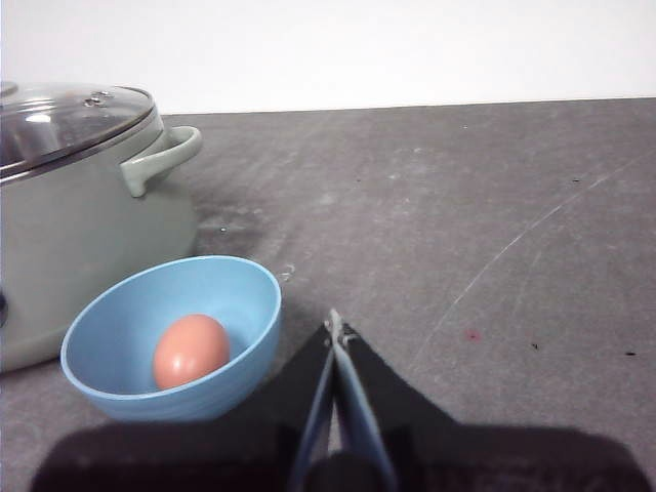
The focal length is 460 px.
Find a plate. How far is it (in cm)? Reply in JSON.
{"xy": [114, 355], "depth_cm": 27.8}
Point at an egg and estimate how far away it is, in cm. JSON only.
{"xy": [190, 351], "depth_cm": 26.5}
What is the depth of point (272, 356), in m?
0.259
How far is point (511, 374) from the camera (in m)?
0.271
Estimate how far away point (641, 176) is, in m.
0.460
